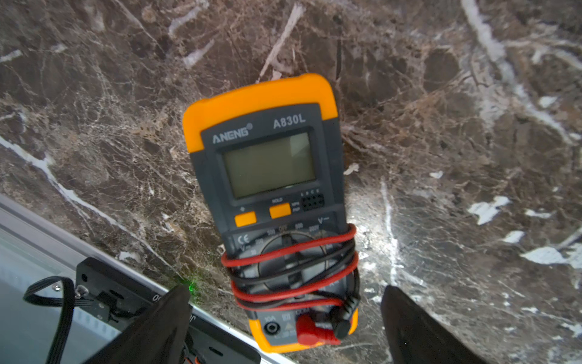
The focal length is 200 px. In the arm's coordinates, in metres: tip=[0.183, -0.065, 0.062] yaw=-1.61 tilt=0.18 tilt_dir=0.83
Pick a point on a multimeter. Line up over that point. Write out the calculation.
Multimeter: pixel (263, 135)
Going straight down, the gripper lands at: (286, 286)
Offset right in the image ≈ -0.012 m
Offset up in the image ≈ 0.067 m
Image right, in the arm's axes = (cos(yaw), sin(yaw)) = (cos(-1.61), sin(-1.61)) = (-0.039, -0.999)
Image up, in the arm's axes = (-sin(yaw), cos(yaw)) = (0.999, -0.039)
Move = offset right × image right + offset up × image up = -0.012 × (-0.039, -0.999) + 0.067 × (0.999, -0.039) = (0.067, 0.009) m
Target = tip + move = (0.183, -0.065) + (0.067, 0.009) = (0.250, -0.056) m
Length of the move = √(0.067² + 0.009²) = 0.068 m
Lined up already (within 0.02 m)? 0.068 ≥ 0.02, so no
